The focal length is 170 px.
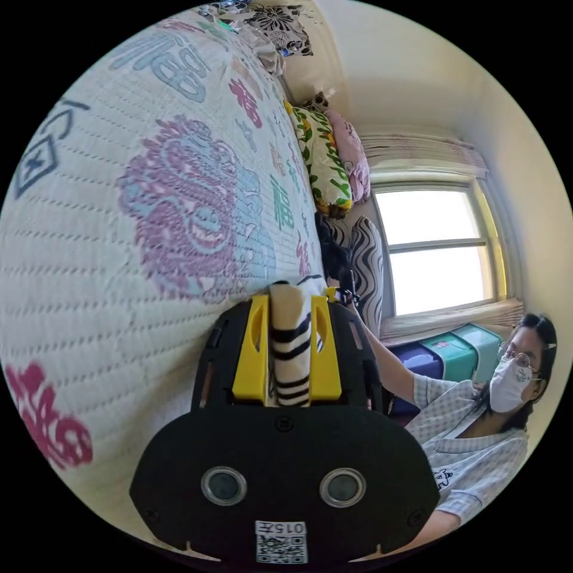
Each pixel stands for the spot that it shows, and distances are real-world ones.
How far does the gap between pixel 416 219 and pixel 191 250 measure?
2337mm

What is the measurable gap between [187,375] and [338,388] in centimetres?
9.2

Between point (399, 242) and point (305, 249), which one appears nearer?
point (305, 249)

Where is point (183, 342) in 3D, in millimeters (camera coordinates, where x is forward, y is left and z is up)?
(92, 68, -32)

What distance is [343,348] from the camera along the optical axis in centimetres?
8.0

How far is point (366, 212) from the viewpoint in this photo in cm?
151.3

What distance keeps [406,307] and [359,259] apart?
101.0 cm

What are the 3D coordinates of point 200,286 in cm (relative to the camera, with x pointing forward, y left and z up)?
(11.3, 6.5, 0.4)

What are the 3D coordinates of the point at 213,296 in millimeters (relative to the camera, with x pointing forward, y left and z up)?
(124, 59, -3)

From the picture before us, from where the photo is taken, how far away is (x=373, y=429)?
4.1cm

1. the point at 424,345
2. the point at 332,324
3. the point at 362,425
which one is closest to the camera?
the point at 362,425

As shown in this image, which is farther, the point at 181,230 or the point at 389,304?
the point at 389,304

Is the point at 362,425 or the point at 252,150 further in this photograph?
the point at 252,150

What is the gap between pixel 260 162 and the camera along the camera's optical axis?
0.776ft

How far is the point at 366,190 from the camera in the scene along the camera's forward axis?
1322 mm

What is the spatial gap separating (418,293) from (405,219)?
88.5 centimetres

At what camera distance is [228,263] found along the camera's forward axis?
145 millimetres

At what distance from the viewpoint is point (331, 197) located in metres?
1.027

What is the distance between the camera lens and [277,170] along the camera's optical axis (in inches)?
12.36

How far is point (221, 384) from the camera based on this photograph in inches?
2.53

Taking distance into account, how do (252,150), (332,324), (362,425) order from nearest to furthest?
(362,425) < (332,324) < (252,150)

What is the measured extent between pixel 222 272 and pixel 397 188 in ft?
7.870
